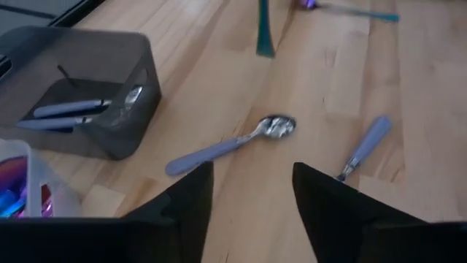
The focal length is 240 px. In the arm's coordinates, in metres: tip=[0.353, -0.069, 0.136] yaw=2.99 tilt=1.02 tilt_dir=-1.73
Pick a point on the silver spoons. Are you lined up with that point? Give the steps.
Silver spoons: at (230, 145)
Where the gripper would land if lowered straight down: (245, 248)
Error right in the picture: about -0.016 m
Error up in the picture: about 0.109 m
Picture right, in the arm's axes = (cos(yaw), sin(yaw)) = (cos(2.99), sin(2.99)) = (-0.989, 0.151)
Picture up, in the arm's axes = (-sin(yaw), cos(yaw)) = (-0.151, -0.989)
Move = error right * picture right + error up * picture up = -0.016 * (-0.989, 0.151) + 0.109 * (-0.151, -0.989) = (-0.001, -0.110) m
Goal = tip + move = (0.353, -0.069) + (-0.001, -0.110) = (0.352, -0.179) m
Distance to move = sqrt((-0.001)^2 + (-0.110)^2) = 0.110 m
Lined up (within 0.02 m)? 0.110 >= 0.02, so no
